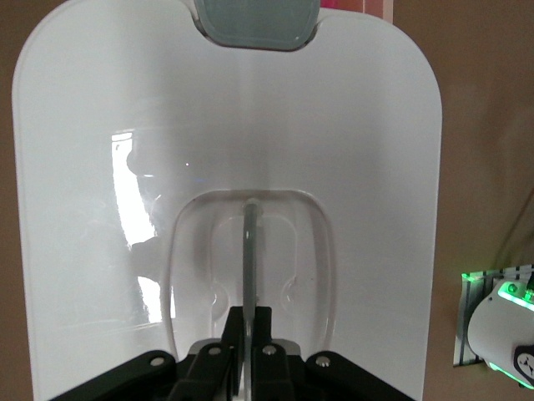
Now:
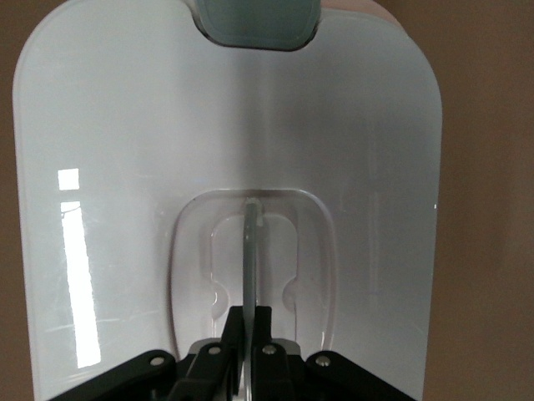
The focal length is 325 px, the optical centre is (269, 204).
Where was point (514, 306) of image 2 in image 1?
[457, 116]
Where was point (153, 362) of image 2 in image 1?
on the gripper
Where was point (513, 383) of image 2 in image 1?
[456, 179]
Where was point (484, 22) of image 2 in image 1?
out of view
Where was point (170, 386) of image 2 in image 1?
on the gripper
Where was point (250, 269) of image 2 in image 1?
moved
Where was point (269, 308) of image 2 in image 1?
on the gripper
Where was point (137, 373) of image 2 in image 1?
on the gripper
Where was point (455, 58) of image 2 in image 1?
out of view
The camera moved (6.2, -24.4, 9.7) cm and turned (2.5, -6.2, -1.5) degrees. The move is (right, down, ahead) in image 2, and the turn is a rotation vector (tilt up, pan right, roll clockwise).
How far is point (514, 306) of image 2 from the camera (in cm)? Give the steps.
Same point in image 1: (457, 116)
Lens distortion: small
Without the rotation = (457, 116) rotated by (-2.5, 6.2, 1.5) degrees = (507, 131)
Shift in y = 131 − 306 = -175 px
Pixels from centre = 131 − 204 = -73 px
Depth = (focal length × move down − pixels from centre × move ahead) / shift = (325 × (-24.4) − (-73) × 9.7) / (-175) = (-7930 − (-708.1)) / (-175) = -7221.9 / (-175) = 41.3 cm
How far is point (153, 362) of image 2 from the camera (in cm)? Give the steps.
Same point in image 1: it moves with the camera, so can't triangulate
Depth by eye ≈ 10.8 cm
